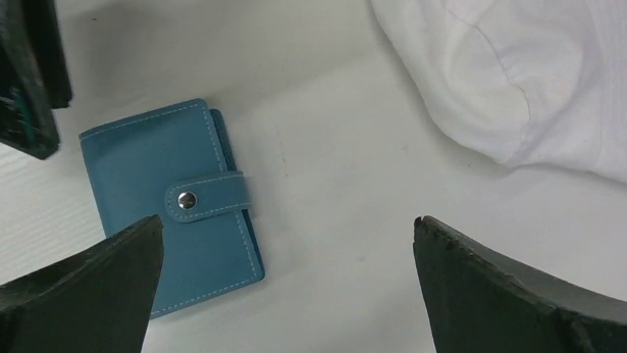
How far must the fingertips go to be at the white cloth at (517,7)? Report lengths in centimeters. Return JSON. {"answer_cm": 20.6}
